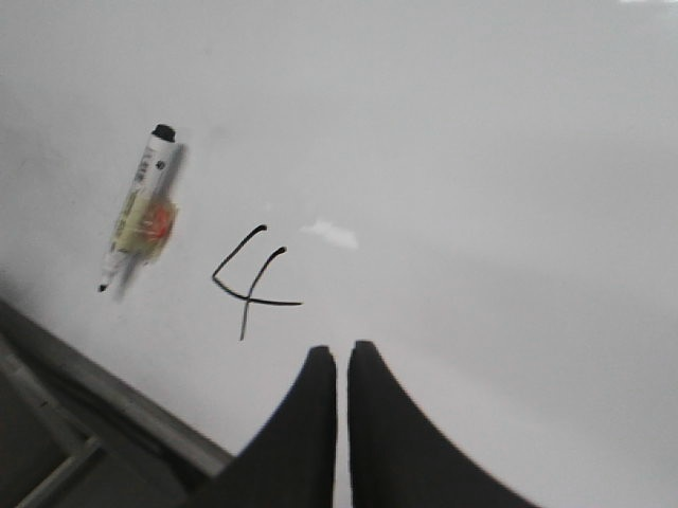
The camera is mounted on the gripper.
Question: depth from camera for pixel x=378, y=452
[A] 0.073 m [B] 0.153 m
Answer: A

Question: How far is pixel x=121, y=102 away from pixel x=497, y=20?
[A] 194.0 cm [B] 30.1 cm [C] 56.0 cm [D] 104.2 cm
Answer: B

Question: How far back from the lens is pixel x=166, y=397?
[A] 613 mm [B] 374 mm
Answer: B

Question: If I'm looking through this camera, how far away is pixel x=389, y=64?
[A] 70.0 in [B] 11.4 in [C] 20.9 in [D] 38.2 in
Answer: B

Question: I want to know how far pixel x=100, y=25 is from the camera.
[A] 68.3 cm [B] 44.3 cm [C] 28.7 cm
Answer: B

